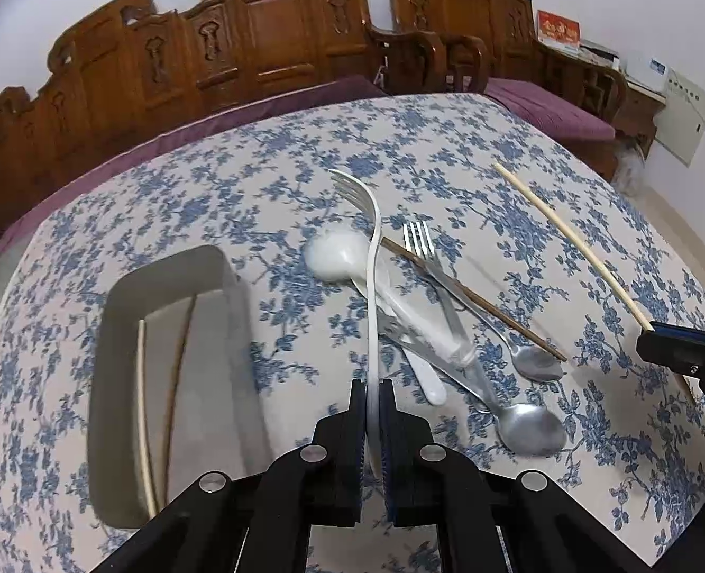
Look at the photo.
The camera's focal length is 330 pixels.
Depth ordering question: point (188, 302) in front of point (550, 449) relative to the camera? Write 1 for yes and 0 for no.

0

farther from camera: point (324, 183) or point (427, 551)? Answer in a sentence.

It would be point (324, 183).

How far off is point (427, 551) from point (341, 473)? Give it in meters. Tell me briefly.

roughly 0.138 m

